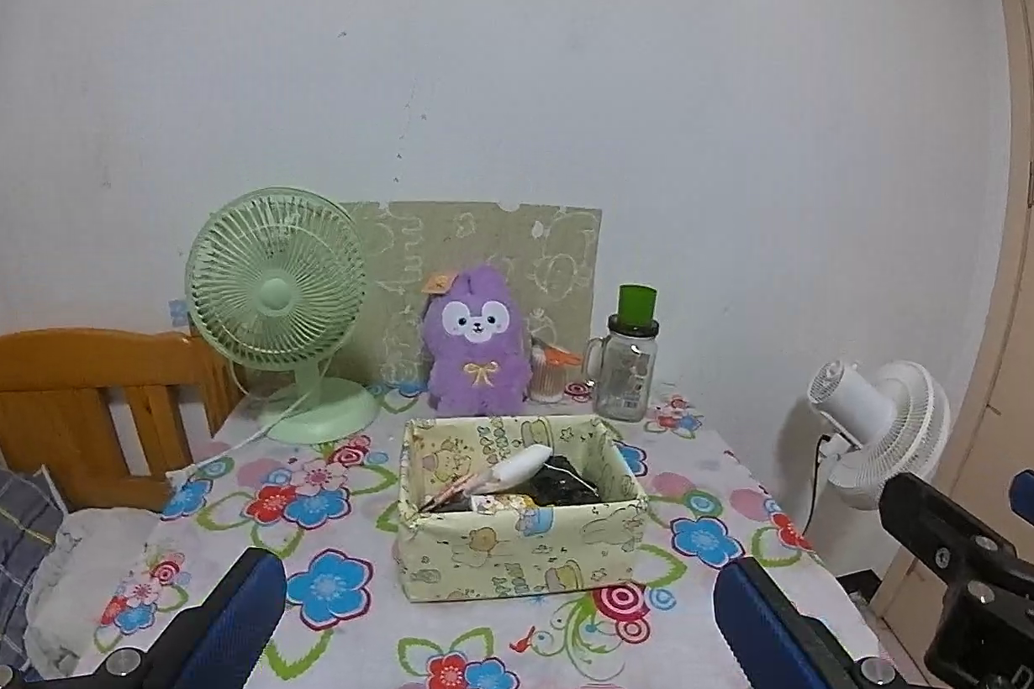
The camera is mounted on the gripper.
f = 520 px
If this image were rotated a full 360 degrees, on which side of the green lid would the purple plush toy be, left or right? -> Left
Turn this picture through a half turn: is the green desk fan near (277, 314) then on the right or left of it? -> Right
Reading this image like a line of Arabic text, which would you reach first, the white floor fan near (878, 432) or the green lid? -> The white floor fan
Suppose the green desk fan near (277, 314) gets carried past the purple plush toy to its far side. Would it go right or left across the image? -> Right
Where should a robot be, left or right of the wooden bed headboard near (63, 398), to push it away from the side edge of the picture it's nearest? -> Left
